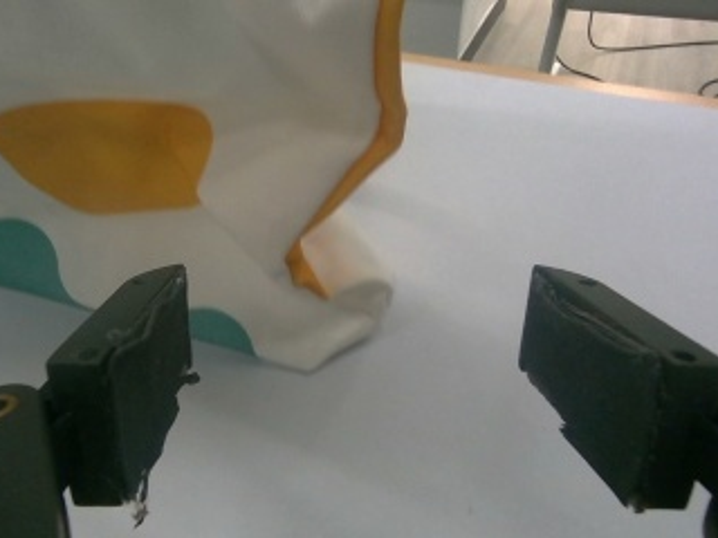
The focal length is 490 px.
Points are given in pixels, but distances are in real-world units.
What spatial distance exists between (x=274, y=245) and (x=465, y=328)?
10.6 cm

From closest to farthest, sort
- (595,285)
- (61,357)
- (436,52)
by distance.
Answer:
(61,357)
(595,285)
(436,52)

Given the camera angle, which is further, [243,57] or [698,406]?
[243,57]

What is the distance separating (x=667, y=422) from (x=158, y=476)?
17.4 centimetres

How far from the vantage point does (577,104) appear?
0.369m

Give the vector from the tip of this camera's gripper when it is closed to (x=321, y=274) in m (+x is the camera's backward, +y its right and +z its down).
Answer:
(-0.088, -0.014, -0.006)

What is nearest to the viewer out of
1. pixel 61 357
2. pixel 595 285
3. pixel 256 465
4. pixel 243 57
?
pixel 61 357

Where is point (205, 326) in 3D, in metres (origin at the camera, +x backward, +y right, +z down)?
(-0.216, -0.070, 0.026)

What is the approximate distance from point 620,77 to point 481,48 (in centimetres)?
50.0

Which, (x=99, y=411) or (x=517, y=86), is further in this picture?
(x=517, y=86)

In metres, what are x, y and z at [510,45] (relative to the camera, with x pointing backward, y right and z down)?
(-1.946, 0.582, -0.867)

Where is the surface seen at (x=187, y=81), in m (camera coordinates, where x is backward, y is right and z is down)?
(-0.142, -0.052, -0.056)

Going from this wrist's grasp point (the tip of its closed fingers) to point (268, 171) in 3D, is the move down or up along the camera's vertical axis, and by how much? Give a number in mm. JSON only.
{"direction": "up", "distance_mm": 41}

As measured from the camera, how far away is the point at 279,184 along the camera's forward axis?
161 mm

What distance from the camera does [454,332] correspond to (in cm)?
22.8

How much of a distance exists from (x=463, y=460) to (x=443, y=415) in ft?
0.062

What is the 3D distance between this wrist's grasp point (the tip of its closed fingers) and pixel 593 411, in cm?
5.2

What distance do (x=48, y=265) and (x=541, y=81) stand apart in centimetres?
37.0

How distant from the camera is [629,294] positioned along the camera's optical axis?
243 mm

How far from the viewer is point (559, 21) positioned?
155.3cm

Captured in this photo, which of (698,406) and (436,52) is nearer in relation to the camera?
(698,406)

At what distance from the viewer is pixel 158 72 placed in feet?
0.461

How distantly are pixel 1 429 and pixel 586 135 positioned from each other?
0.361 metres

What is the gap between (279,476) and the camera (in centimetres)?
18.3

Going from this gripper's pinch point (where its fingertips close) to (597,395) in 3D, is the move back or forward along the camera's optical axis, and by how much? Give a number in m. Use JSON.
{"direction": "back", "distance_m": 0.031}

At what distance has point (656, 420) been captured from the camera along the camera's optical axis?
72 millimetres

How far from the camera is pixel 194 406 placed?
7.96 inches
